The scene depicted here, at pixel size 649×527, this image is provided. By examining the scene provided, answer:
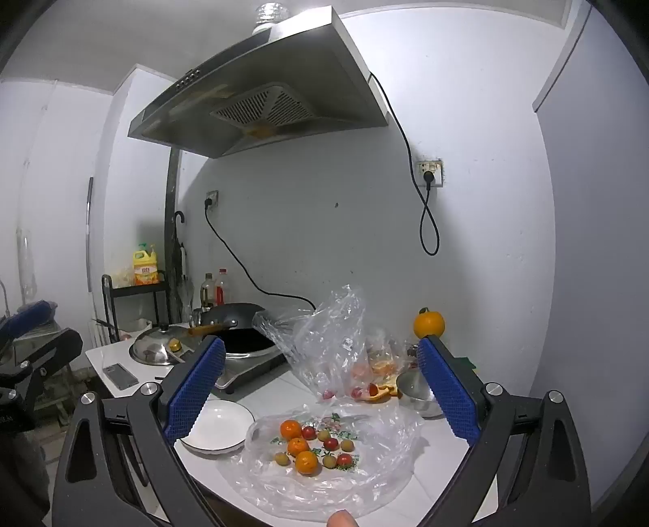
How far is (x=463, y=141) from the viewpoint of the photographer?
26.44 inches

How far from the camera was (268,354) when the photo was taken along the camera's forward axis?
26.52 inches

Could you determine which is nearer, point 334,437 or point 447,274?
point 334,437

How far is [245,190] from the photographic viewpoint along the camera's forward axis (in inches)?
42.05

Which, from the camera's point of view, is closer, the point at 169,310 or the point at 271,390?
the point at 271,390

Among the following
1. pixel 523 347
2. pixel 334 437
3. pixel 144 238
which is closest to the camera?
pixel 334 437

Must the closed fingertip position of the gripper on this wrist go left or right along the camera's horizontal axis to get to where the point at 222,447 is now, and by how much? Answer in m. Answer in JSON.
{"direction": "left", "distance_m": 0.194}

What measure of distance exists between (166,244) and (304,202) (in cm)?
86.6

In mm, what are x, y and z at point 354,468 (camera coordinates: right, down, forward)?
(62, 368, 339)

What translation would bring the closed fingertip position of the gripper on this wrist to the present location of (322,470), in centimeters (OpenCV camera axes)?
(0.3, 33.2, 20.8)

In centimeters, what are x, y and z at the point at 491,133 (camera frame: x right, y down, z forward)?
(58.6, -45.3, 62.2)

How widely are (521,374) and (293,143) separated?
4.171 ft

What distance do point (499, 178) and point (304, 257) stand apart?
0.774 metres

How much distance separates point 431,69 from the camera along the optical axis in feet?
2.215

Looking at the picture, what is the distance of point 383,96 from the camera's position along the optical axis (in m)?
0.738

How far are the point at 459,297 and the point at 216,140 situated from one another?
117.4cm

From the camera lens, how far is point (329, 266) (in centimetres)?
91.2

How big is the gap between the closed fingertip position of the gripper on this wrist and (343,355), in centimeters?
51.4

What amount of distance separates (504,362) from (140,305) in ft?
5.947

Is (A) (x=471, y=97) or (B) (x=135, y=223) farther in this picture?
(B) (x=135, y=223)

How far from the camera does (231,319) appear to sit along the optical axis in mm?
774

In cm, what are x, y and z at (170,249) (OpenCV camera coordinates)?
(-84.8, -9.1, 122.4)

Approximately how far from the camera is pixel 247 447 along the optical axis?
13.31 inches

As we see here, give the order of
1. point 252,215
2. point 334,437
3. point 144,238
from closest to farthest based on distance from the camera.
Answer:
point 334,437 < point 252,215 < point 144,238

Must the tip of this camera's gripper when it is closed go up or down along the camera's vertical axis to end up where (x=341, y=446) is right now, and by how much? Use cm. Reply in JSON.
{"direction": "down", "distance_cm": 31.7}

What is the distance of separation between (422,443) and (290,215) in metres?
0.877

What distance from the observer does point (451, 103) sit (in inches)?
26.29
